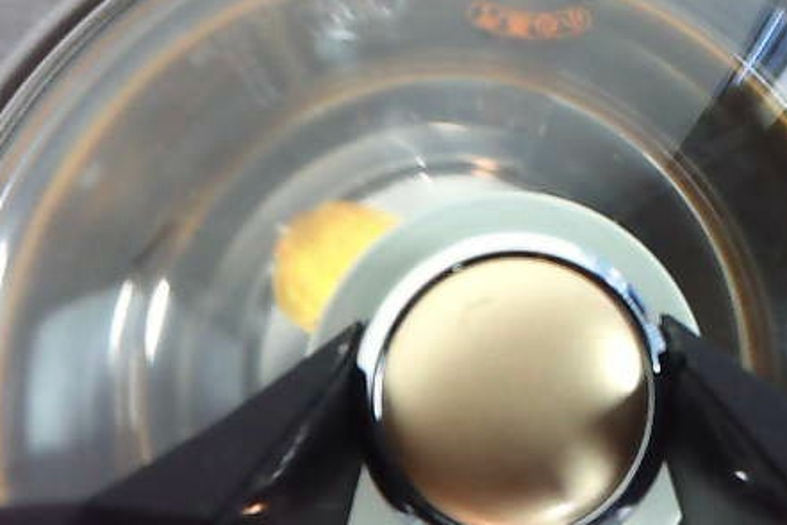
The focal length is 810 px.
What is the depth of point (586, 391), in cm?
11.5
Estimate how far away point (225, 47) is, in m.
0.178
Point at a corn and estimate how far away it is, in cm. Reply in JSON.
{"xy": [325, 258], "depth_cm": 19.0}
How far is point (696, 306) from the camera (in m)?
0.195
